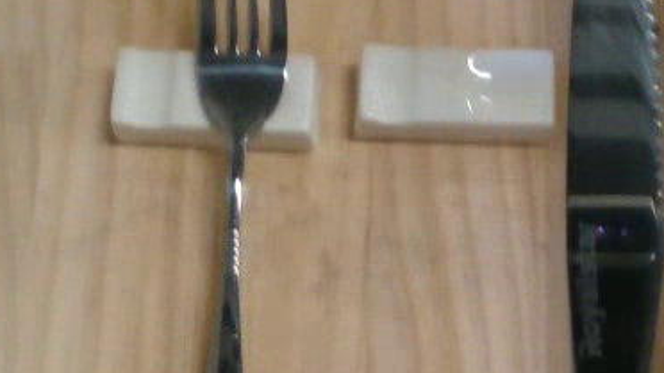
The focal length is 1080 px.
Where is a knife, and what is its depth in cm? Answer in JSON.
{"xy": [614, 154], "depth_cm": 16.2}
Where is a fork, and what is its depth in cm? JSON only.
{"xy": [238, 79], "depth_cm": 39.7}
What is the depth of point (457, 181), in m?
0.412
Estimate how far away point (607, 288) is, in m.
0.165
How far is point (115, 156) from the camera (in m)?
0.411
